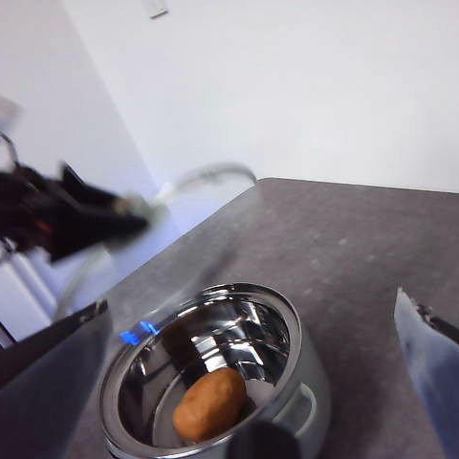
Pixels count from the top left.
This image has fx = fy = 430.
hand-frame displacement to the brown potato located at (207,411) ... left 51 mm; down 274 mm; forward 241 mm
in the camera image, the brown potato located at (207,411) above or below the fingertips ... below
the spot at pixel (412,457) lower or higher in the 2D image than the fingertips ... lower
